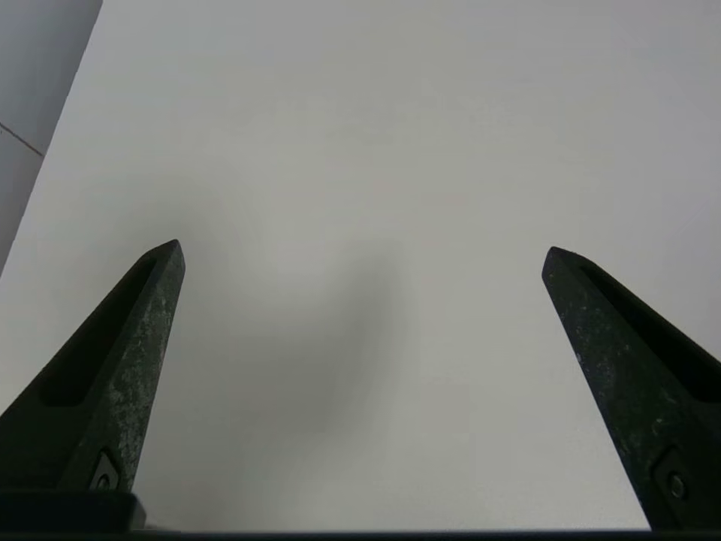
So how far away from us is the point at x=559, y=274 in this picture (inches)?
4.7
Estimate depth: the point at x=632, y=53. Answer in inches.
10.7
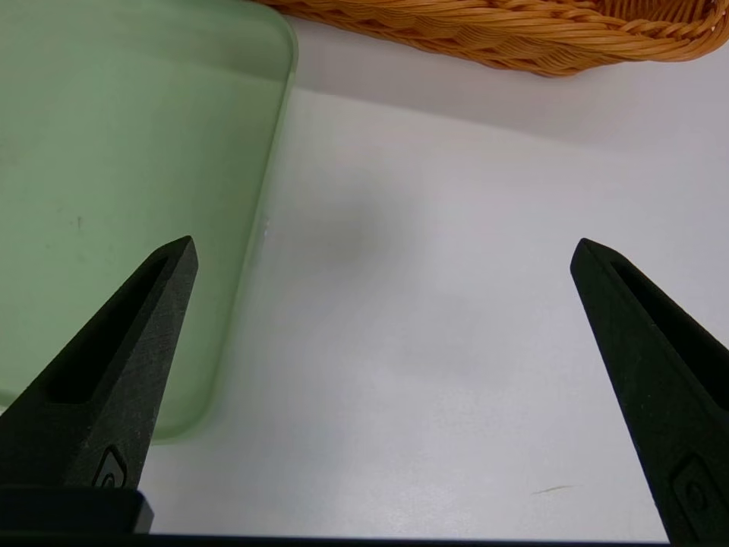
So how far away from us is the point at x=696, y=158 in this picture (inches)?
12.6
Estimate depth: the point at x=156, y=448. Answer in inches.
10.8
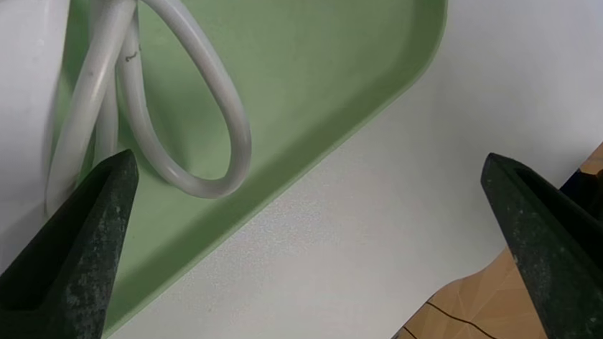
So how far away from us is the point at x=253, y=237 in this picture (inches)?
7.6
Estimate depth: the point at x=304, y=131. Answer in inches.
7.6
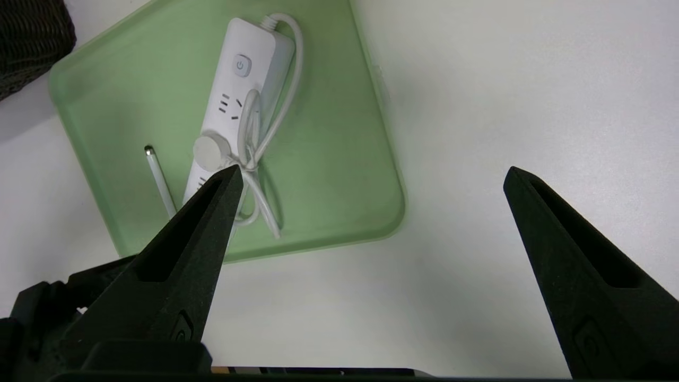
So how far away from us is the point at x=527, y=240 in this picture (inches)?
4.0
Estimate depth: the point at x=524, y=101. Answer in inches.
9.8
